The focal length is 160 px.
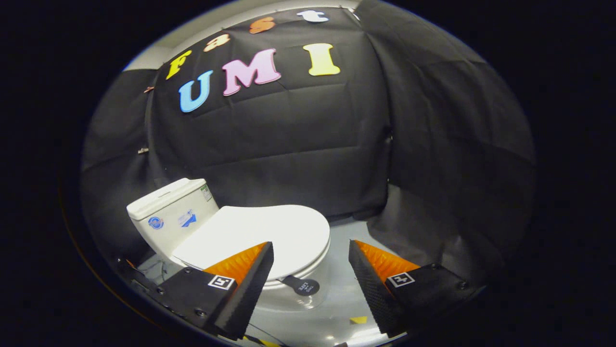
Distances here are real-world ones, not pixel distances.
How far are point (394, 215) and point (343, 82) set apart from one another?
1.00 meters

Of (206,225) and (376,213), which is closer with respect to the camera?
(206,225)

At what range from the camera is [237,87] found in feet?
2.36

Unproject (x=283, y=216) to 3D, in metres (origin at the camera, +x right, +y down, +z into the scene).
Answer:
(-0.099, 0.156, 0.503)

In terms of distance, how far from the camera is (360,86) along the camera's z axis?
2.313 feet

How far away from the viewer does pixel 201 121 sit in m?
0.79

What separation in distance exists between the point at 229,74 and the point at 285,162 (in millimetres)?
801

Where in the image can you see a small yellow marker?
(358, 319)

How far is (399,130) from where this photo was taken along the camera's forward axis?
0.70 meters

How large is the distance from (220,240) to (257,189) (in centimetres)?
60.7

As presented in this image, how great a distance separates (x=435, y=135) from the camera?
47.0 centimetres

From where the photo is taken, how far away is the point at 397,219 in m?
0.88

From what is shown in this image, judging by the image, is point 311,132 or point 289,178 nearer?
point 311,132

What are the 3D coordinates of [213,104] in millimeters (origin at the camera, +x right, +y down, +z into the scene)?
(-644, -532, 752)

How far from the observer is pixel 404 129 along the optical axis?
2.137 ft

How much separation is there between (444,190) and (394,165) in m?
0.39

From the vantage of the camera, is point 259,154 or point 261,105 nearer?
point 261,105

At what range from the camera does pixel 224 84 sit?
2.306ft
